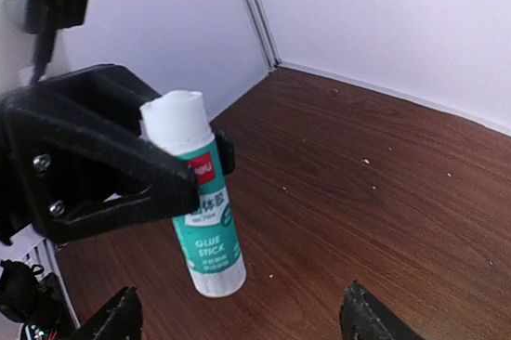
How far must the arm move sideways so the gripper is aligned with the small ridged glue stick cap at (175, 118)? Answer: 0.8 inches to the left.
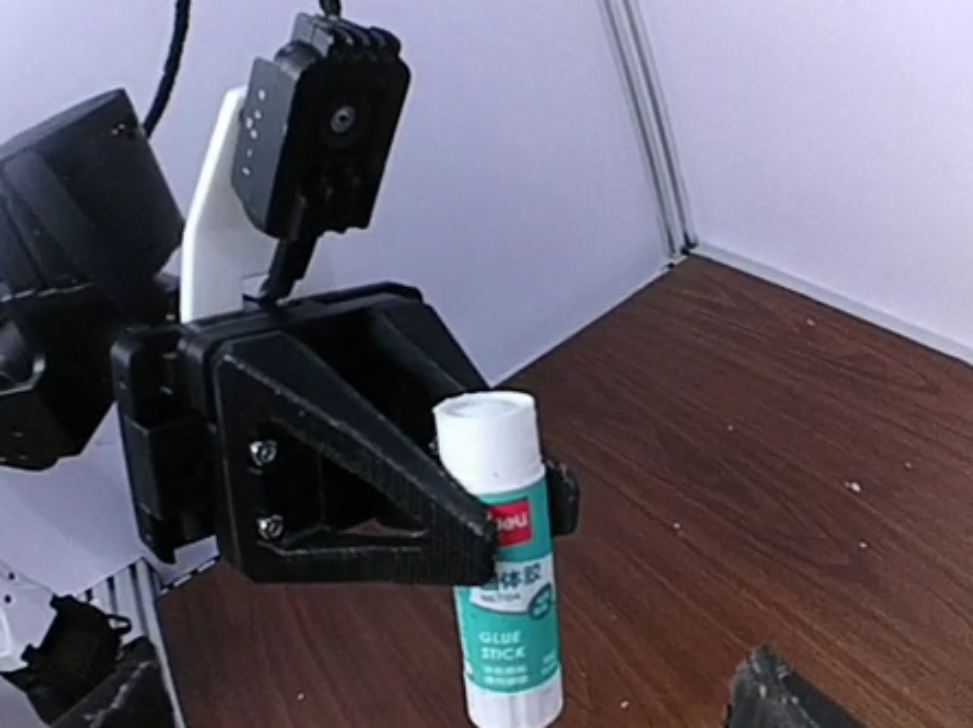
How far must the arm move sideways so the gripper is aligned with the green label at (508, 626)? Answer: 0.5 inches to the right.
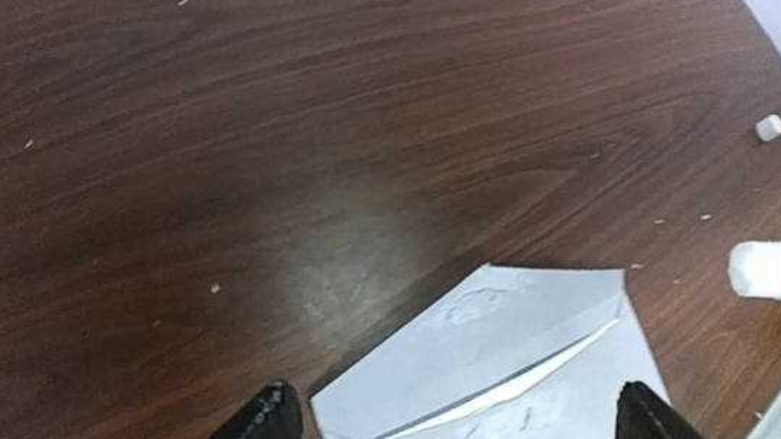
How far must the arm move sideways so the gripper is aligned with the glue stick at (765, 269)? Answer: 4.4 inches to the right.
